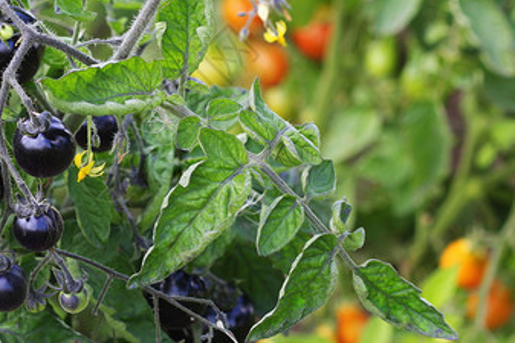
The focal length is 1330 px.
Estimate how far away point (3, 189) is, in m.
0.69
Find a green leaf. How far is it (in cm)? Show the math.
Position in the image: (197, 207)
Edges: (141, 285), (240, 143)
Apparent size = √((240 - 141)² + (285 - 143)²) = 173 px
Actual size ≈ 8.7 cm
Depth = focal length · actual size / apparent size = 1330 · 8.7 / 173 = 66.9 cm
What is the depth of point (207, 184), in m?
0.68
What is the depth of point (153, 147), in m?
0.80
